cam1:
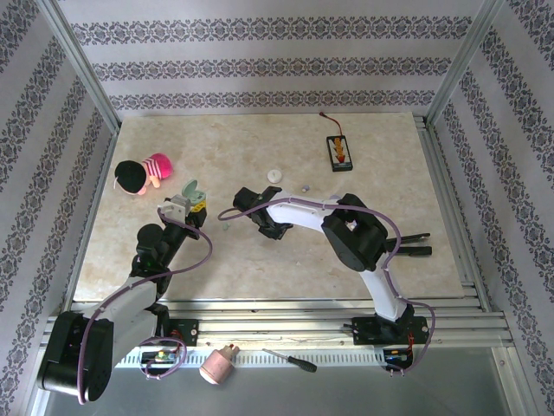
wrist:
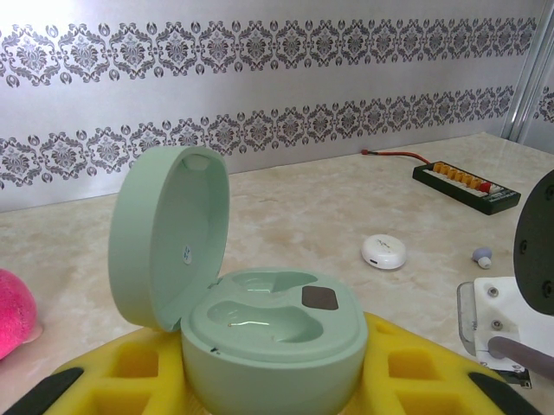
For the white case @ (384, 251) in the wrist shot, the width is 1.9 in.
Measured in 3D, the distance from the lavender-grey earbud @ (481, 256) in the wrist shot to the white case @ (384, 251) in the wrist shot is 4.4 in.
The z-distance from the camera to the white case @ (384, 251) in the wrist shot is 14.6 in.
